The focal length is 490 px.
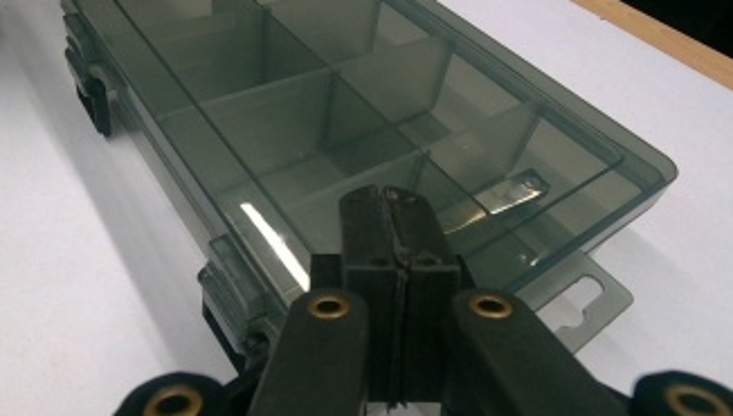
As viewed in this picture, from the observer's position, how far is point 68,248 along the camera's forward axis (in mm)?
154

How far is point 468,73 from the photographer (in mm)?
206

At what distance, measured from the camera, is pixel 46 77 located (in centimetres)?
20.6

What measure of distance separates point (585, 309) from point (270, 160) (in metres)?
0.12

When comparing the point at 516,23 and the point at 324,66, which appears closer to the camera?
the point at 324,66

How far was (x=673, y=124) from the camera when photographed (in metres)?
0.26

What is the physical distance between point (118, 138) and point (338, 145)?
0.09 metres

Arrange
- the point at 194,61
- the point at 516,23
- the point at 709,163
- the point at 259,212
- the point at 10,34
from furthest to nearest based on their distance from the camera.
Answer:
the point at 516,23 → the point at 709,163 → the point at 10,34 → the point at 194,61 → the point at 259,212

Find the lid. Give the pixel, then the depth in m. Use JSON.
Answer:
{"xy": [313, 97], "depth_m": 0.175}

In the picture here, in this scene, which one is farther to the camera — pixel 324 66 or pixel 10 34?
pixel 10 34

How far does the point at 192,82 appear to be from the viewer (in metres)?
0.20

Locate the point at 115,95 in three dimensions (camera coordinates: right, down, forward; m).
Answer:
(-0.093, -0.042, 0.175)

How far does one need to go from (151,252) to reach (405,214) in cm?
10.2

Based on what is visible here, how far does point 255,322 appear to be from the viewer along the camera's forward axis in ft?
0.31

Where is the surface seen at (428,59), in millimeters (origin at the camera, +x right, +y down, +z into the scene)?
(25, -61, 203)

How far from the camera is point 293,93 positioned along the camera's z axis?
16.8cm

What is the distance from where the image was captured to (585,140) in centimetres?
17.4

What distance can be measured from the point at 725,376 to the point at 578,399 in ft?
0.49
